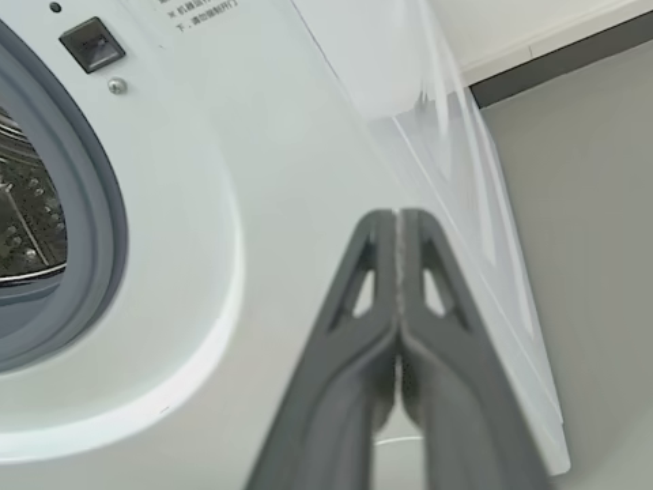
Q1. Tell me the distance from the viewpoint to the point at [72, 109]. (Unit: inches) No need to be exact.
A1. 14

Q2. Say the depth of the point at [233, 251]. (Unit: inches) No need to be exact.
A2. 15

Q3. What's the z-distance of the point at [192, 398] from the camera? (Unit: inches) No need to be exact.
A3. 19

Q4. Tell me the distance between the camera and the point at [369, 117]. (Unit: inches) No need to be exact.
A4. 13

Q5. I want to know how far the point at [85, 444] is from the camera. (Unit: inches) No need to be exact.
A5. 21

